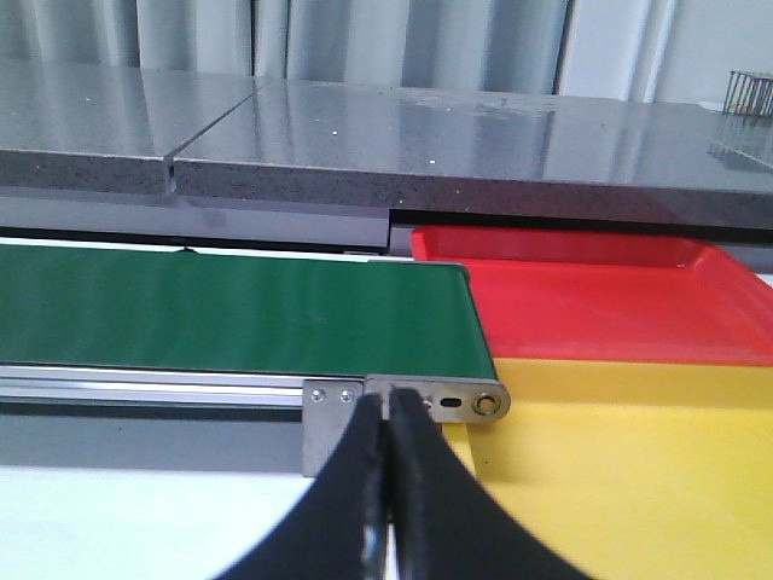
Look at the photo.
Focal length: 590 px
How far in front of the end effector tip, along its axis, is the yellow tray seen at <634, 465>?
20.6 centimeters
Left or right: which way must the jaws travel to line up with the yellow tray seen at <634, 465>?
right
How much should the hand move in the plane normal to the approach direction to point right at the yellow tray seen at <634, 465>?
14.9 centimeters right, 16.7 centimeters down
